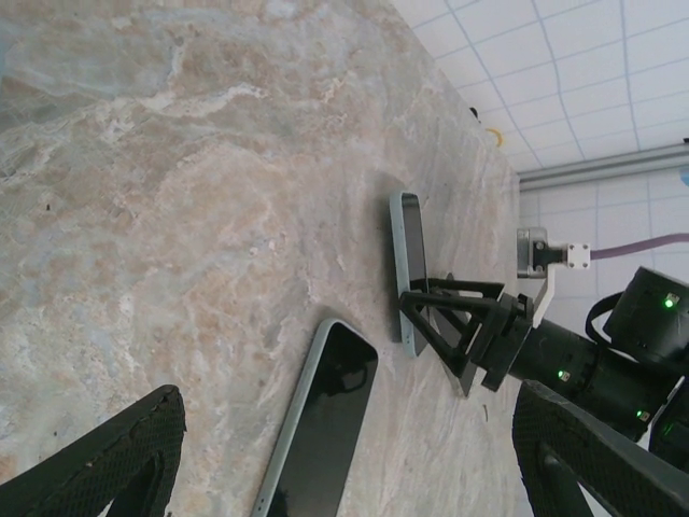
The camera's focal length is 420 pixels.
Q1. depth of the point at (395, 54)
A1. 43 centimetres.

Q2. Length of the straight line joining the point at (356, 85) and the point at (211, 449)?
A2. 31 centimetres.

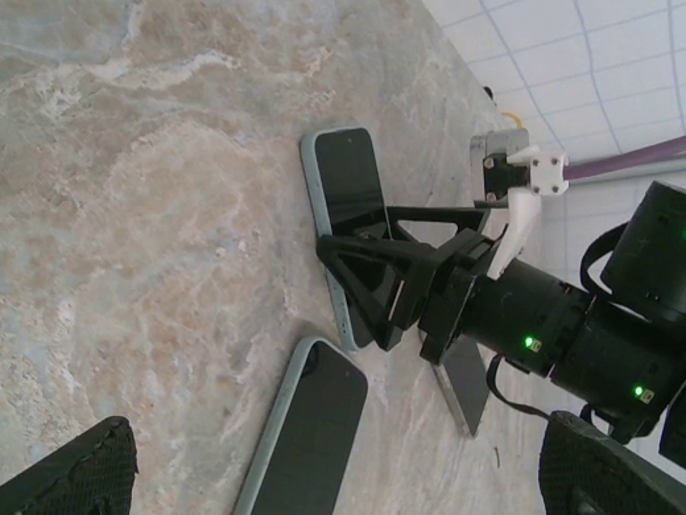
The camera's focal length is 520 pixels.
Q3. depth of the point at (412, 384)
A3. 43 centimetres.

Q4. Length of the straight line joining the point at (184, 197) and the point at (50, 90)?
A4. 7 centimetres.

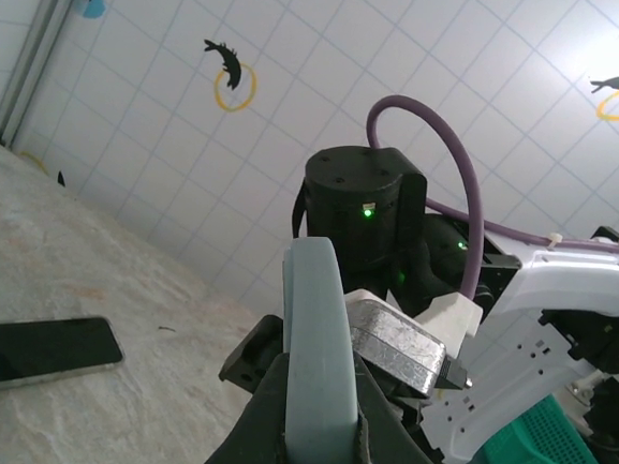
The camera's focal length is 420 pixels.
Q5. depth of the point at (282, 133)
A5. 71 centimetres.

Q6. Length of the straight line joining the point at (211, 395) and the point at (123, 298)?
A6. 18 centimetres.

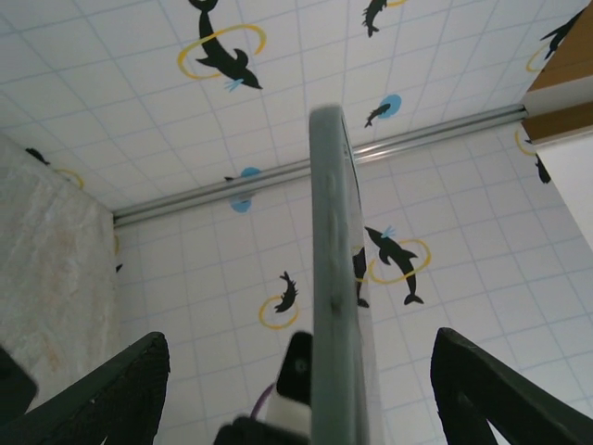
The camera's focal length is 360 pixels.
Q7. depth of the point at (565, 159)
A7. 125 centimetres.

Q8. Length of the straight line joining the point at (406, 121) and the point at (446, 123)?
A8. 11 centimetres.

